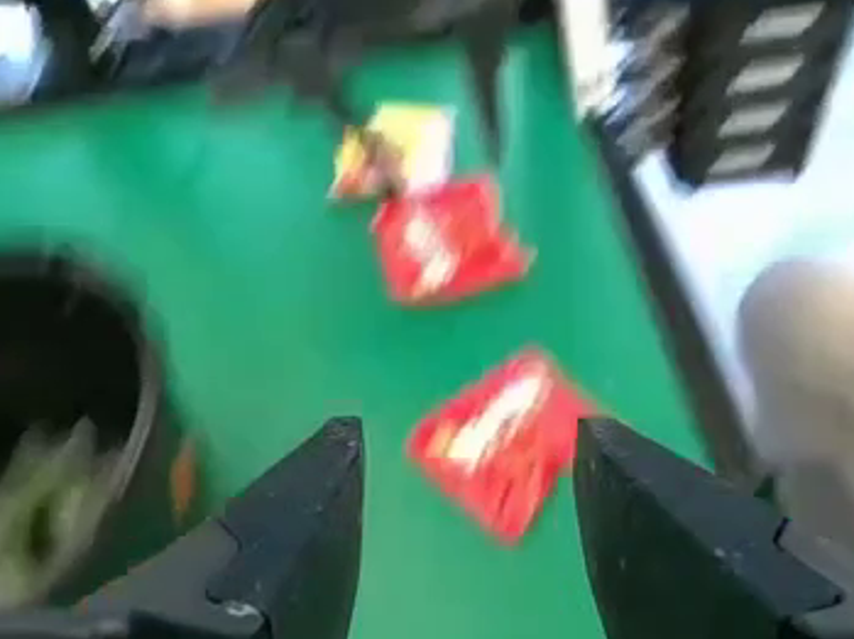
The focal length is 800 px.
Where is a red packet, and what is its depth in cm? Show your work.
Position in the image: (490, 446)
Opposite edges: (463, 391), (555, 483)
Apparent span = √((555 − 463)² + (483 − 391)²) = 130 px
Real span ≈ 6.2 cm
Depth = focal length × real span / apparent span = 800 × 6.2 / 130 = 38.2 cm
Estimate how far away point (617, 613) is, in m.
0.09
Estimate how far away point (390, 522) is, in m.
0.36
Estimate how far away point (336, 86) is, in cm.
37.1
